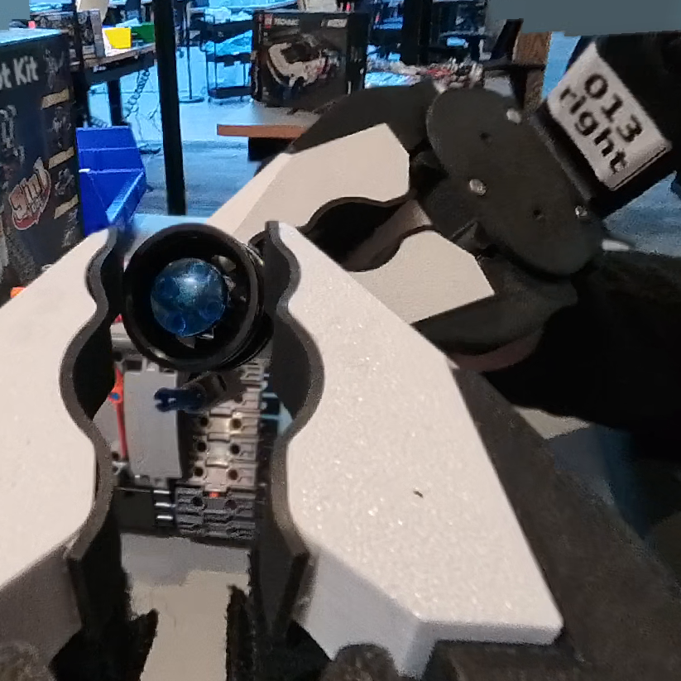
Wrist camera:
depth at the grey brick assembly at x=173, y=446: 29 centimeters
camera range to the spot at pixel x=243, y=337: 13 centimeters
camera range to the spot at pixel x=333, y=129: 20 centimeters
